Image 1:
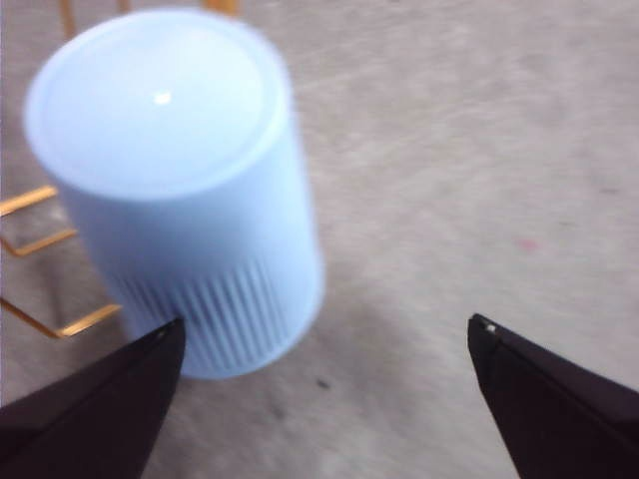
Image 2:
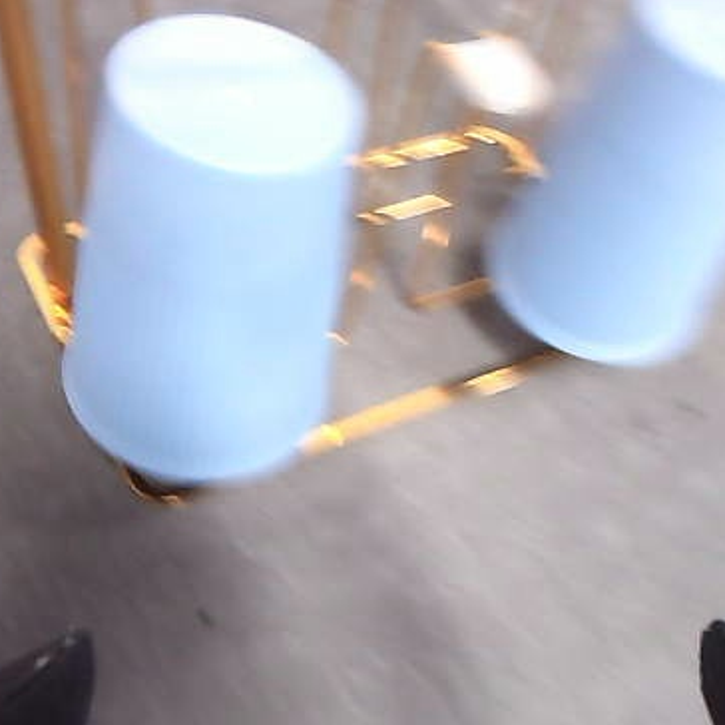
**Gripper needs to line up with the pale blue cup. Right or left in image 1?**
left

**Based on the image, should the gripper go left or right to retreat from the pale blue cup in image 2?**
right

